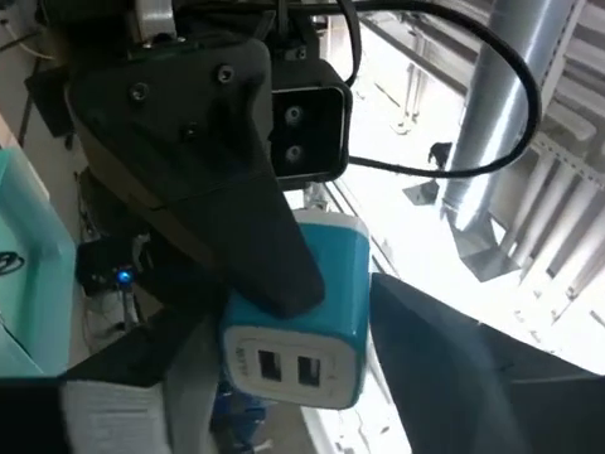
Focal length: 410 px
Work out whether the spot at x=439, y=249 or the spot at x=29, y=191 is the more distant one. The spot at x=439, y=249 is deeper.
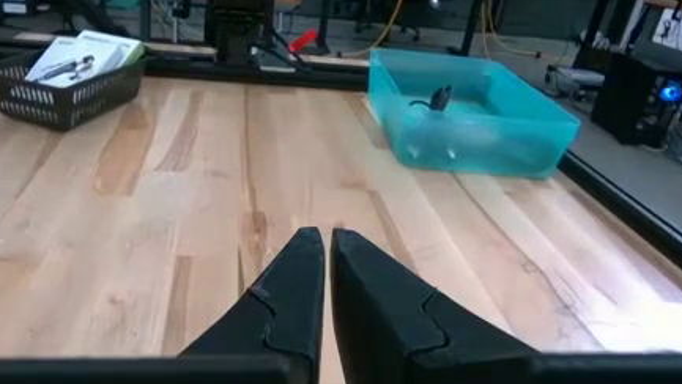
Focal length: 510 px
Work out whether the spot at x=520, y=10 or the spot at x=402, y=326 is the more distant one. The spot at x=520, y=10 is deeper.
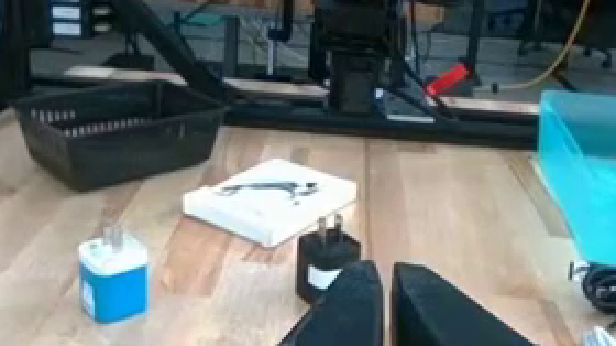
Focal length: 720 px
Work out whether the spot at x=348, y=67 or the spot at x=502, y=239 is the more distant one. The spot at x=348, y=67 is deeper.
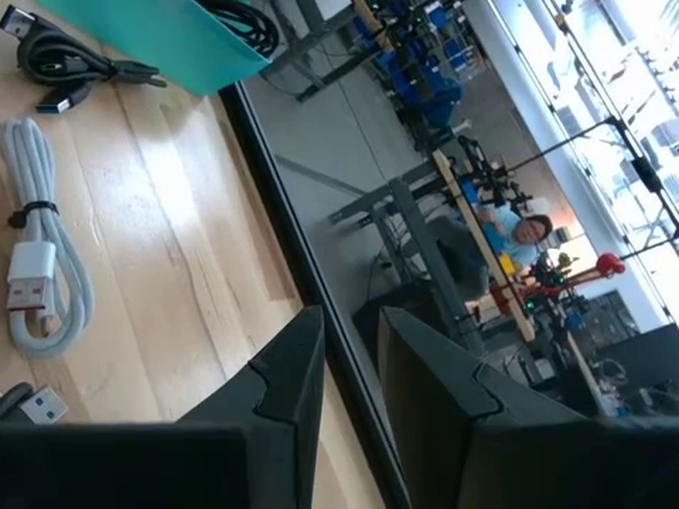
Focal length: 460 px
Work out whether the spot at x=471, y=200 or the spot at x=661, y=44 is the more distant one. The spot at x=661, y=44 is deeper.
